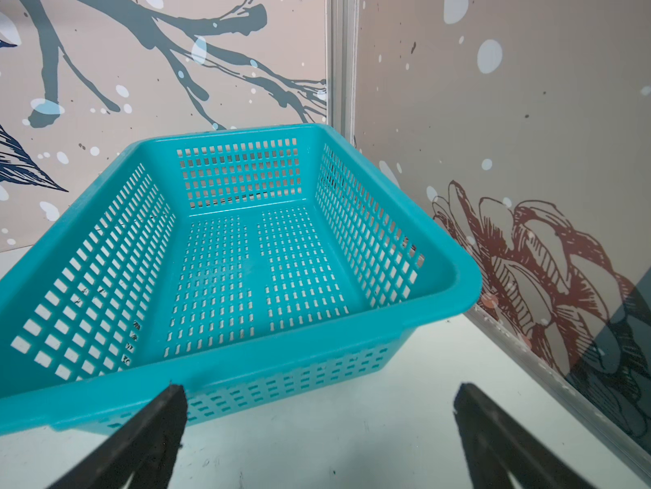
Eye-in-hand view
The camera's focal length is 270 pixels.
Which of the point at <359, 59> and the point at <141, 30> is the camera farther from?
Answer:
point at <359, 59>
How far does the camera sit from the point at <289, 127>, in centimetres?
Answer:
39.4
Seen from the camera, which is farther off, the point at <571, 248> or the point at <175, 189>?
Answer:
point at <175, 189>
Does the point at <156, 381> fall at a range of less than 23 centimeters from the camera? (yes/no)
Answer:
yes
